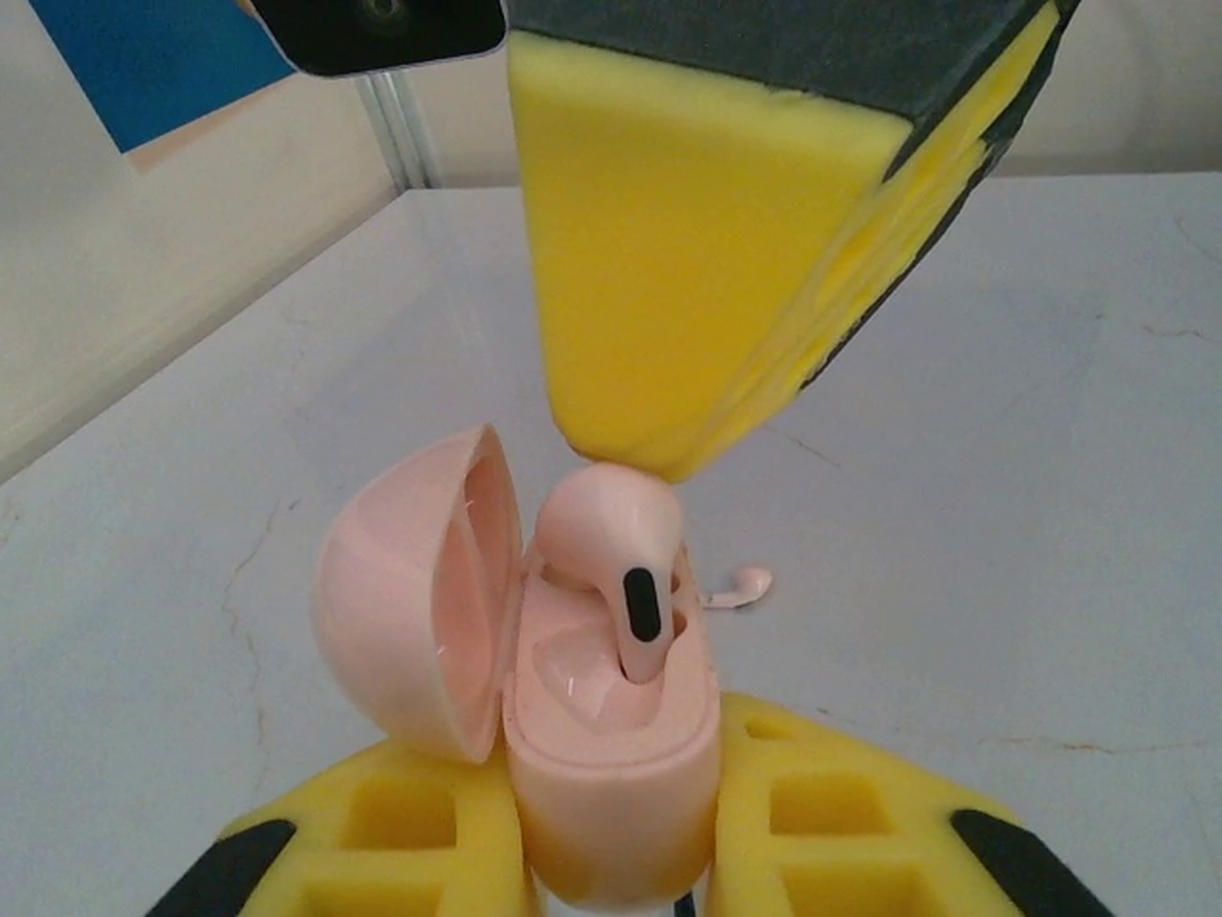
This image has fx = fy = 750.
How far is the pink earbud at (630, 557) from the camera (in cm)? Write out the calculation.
True size ~ 1.8 cm
Endpoints: (573, 476), (673, 618)
Apparent size = sqrt((673 - 573)**2 + (618 - 476)**2) = 174 px
Distance from the camera = focal length * true size / apparent size = 750 * 1.8 / 174 = 7.8 cm
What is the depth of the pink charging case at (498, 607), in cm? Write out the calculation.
True size ~ 4.5 cm
Endpoints: (371, 486), (714, 812)
Apparent size = sqrt((714 - 371)**2 + (812 - 486)**2) = 473 px
Distance from the camera = focal length * true size / apparent size = 750 * 4.5 / 473 = 7.1 cm
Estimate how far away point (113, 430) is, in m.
0.492
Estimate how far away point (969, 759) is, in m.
0.229
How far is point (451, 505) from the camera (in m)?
0.073
